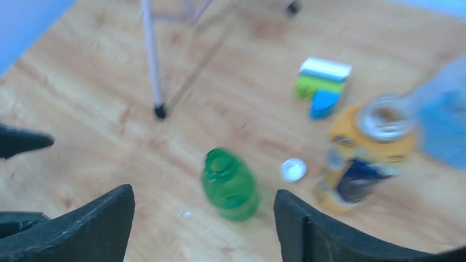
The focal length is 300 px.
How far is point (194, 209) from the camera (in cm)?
42.3
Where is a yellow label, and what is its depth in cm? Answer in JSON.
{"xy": [364, 155], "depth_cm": 24.2}
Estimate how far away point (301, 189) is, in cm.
40.5
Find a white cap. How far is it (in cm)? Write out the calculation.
Position in the image: (293, 169)
Opposite edges: (280, 170), (306, 170)
Size in the image = 306 − 280 = 26 px
Real size ≈ 3.4 cm
Distance = focal length × real size / size in the image = 300 × 3.4 / 26 = 39.2 cm
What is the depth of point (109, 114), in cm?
52.2
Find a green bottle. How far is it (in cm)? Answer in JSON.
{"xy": [229, 183], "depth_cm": 28.4}
